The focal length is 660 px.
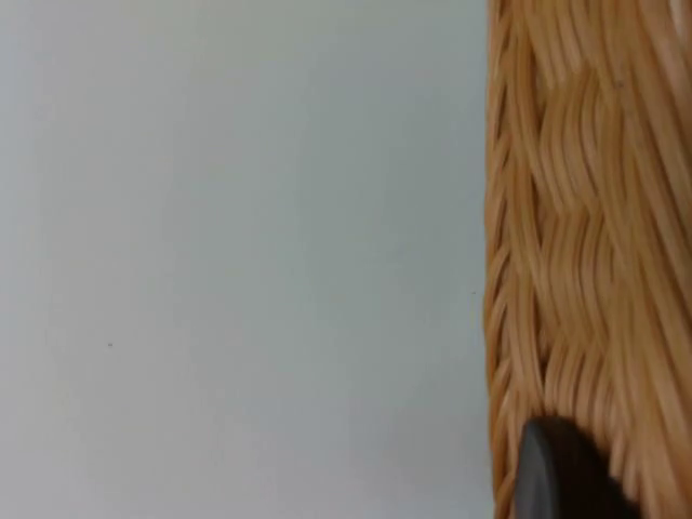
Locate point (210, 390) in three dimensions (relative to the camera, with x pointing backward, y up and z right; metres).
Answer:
(-0.207, -0.037, -0.043)

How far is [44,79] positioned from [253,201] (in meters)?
0.07

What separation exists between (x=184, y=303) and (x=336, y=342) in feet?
0.17

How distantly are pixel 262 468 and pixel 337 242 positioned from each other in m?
0.08

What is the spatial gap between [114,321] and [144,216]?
32 millimetres

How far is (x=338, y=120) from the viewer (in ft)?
0.73

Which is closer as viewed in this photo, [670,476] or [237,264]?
[670,476]

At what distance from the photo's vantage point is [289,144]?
21.6cm

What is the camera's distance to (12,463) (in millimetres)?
184

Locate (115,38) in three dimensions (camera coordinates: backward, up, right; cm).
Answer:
(-19.5, 6.8, -6.8)

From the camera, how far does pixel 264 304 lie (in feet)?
0.70

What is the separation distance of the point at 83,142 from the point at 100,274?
0.04 meters

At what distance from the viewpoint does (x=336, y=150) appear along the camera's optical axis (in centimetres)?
22.3

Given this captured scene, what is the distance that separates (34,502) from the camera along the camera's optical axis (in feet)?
0.61

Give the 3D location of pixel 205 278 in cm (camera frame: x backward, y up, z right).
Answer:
(-20.6, -0.2, -4.5)

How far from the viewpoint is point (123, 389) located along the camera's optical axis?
0.20 meters

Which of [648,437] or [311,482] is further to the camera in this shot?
[311,482]

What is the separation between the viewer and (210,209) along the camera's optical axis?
0.21 meters

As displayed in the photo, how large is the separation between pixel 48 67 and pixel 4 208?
0.135ft

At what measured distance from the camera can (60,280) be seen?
190mm

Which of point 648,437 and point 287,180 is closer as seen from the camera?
point 648,437
